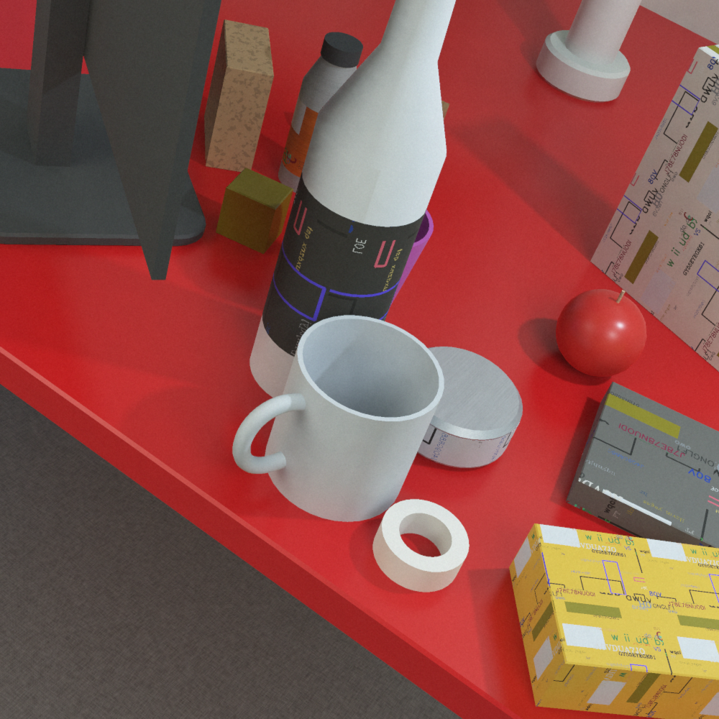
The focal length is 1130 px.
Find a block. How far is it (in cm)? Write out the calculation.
Pixel: (254, 210)
Endpoints: (239, 242), (268, 177)
Size in pixels = sqrt((268 - 239)^2 + (242 - 177)^2) = 71 px
Actual size ≈ 5.2 cm
Distance = focal length * actual size / size in pixels = 1130 * 5.2 / 71 = 82.8 cm
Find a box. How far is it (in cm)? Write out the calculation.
Pixel: (237, 96)
Endpoints: (224, 169), (253, 25)
Size in pixels = sqrt((253 - 224)^2 + (169 - 25)^2) = 147 px
Actual size ≈ 11.6 cm
Distance = focal length * actual size / size in pixels = 1130 * 11.6 / 147 = 89.2 cm
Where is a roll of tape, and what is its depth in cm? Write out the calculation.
Pixel: (411, 562)
Endpoints: (380, 525), (461, 566)
Size in pixels = sqrt((461 - 380)^2 + (566 - 525)^2) = 91 px
Actual size ≈ 5.1 cm
Distance = focal length * actual size / size in pixels = 1130 * 5.1 / 91 = 63.3 cm
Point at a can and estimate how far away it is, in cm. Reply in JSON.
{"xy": [471, 411], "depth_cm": 71.4}
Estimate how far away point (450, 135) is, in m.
1.048
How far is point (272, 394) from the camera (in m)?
0.726
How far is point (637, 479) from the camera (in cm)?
72.8
